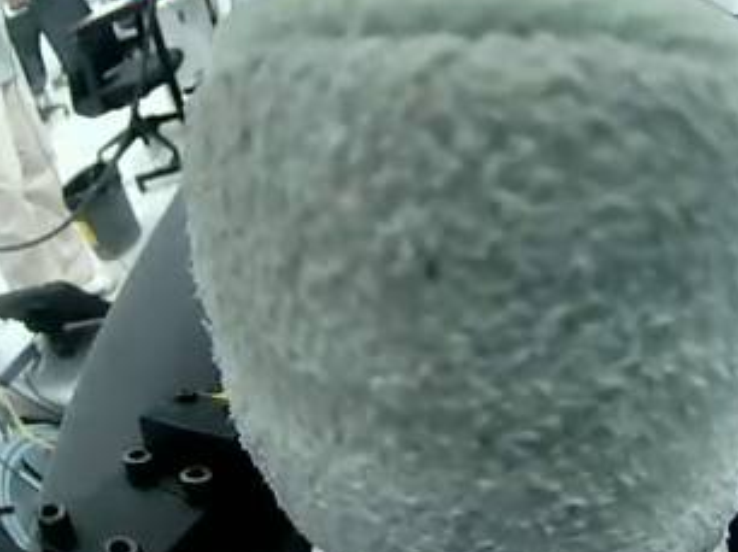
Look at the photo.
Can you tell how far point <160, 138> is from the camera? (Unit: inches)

83.8 inches

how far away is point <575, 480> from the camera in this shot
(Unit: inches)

1.8 inches

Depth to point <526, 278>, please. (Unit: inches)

1.6 inches

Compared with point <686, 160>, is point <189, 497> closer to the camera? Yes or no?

No

